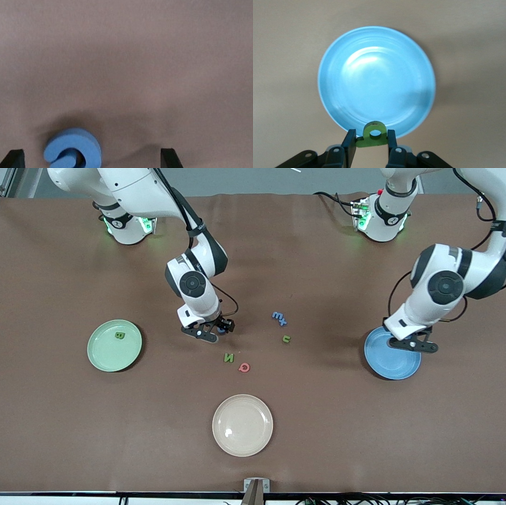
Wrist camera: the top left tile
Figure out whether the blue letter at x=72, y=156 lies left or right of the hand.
Should be left.
